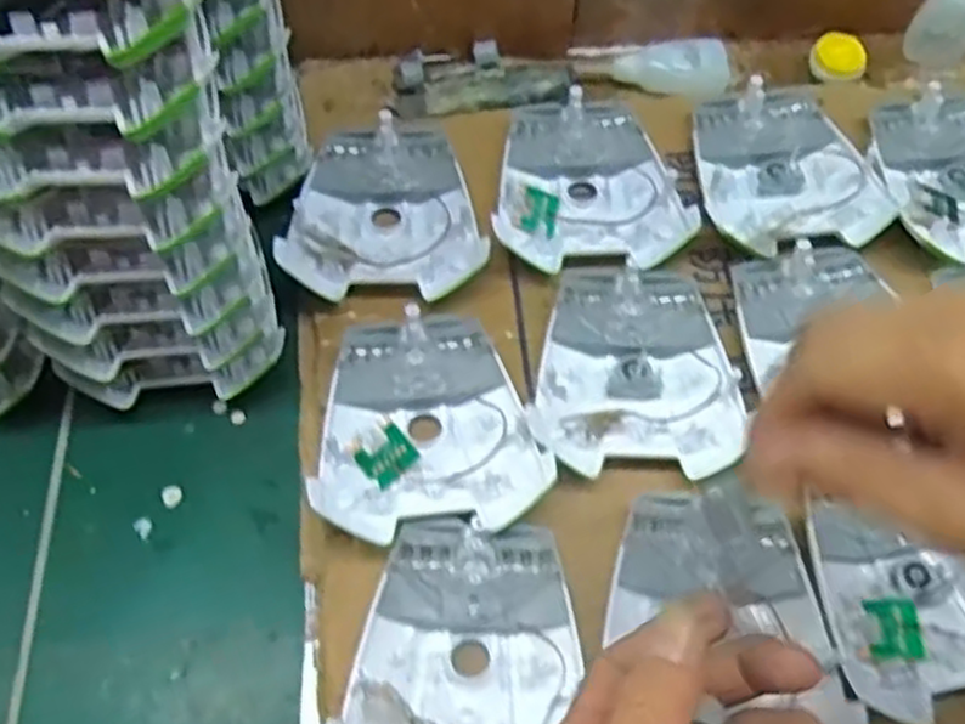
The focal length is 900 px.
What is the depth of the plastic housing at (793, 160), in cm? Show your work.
Endpoints: (704, 207), (897, 207)
True size ≈ 10.4 cm
Size in pixels = 897 − 704 = 193 px
Depth = focal length × true size ÷ size in pixels = 900 × 10.4 ÷ 193 = 48.5 cm
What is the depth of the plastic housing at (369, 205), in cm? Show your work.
Endpoints: (272, 241), (490, 241)
True size ≈ 11.3 cm
Size in pixels = 490 − 272 = 218 px
Depth = focal length × true size ÷ size in pixels = 900 × 11.3 ÷ 218 = 46.7 cm
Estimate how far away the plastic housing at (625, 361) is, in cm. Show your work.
Endpoints: (528, 414), (747, 414)
True size ≈ 10.4 cm
Size in pixels = 747 − 528 = 219 px
Depth = focal length × true size ÷ size in pixels = 900 × 10.4 ÷ 219 = 42.7 cm
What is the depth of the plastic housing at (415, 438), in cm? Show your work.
Endpoints: (306, 478), (556, 478)
True size ≈ 11.3 cm
Size in pixels = 556 − 306 = 250 px
Depth = focal length × true size ÷ size in pixels = 900 × 11.3 ÷ 250 = 40.7 cm
